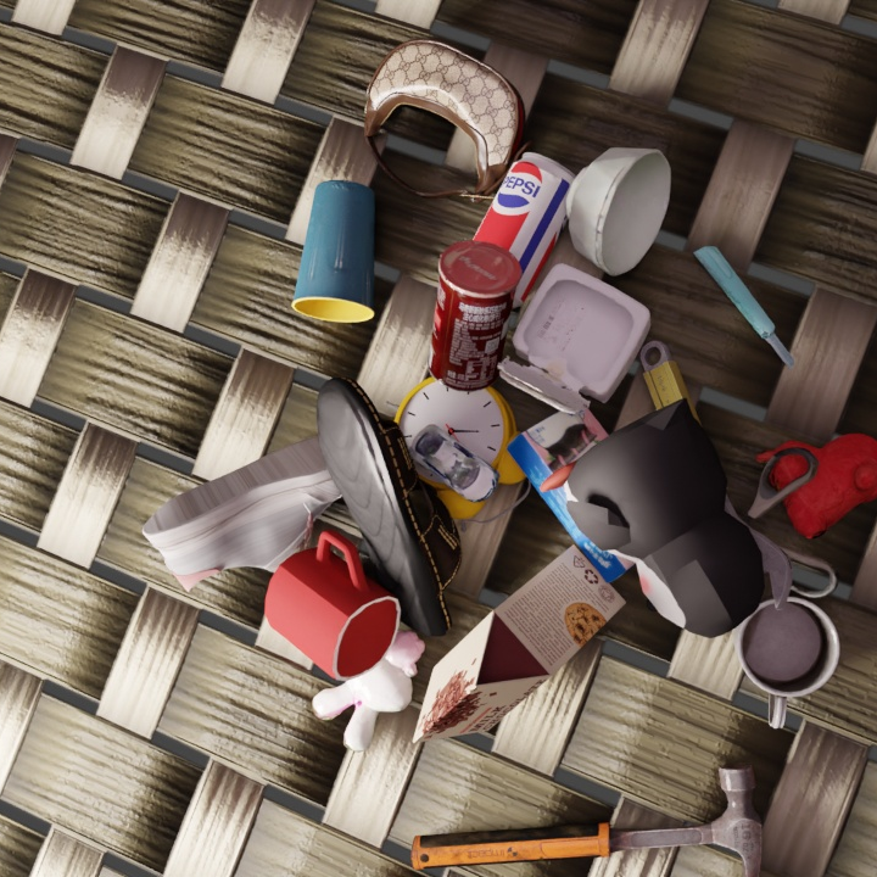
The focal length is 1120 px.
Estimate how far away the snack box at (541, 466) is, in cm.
100.9
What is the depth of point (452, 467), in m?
0.993
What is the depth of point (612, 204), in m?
0.990
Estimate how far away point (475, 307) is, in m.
0.961
